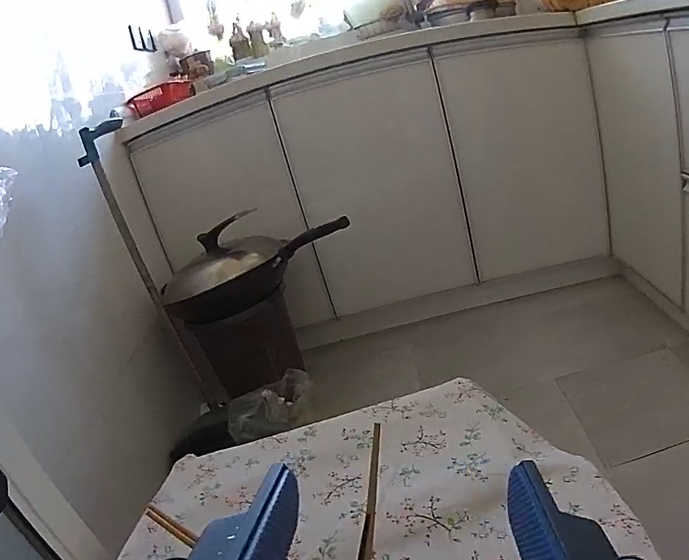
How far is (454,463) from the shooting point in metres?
0.515

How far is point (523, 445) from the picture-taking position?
52.3cm

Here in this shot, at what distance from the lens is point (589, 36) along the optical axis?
40.73 inches

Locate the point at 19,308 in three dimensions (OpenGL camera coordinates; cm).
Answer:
(-53.6, -2.4, -69.5)

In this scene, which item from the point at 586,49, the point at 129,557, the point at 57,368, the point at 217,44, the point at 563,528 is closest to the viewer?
the point at 563,528

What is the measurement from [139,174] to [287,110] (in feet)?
1.379

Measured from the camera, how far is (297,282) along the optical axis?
1.344m

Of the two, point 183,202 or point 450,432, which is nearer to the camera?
point 450,432

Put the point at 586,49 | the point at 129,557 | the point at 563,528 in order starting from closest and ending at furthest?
the point at 563,528, the point at 129,557, the point at 586,49

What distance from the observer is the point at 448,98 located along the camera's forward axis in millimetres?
1151

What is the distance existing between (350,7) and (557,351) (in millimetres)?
1198

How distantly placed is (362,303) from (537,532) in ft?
4.210

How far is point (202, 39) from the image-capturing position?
1.643 m

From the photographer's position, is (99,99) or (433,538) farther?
(99,99)

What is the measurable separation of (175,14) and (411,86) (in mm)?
1115

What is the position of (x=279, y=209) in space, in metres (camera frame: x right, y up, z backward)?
(-0.166, 0.180, -1.265)

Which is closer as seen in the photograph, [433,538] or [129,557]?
[433,538]

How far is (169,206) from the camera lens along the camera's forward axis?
1.258 m

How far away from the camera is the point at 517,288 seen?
1349mm

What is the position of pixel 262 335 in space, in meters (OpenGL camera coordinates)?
(-0.185, -0.121, -1.109)

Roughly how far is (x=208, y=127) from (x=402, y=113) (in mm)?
479

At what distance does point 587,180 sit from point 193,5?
1.518m

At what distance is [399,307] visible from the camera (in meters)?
1.377
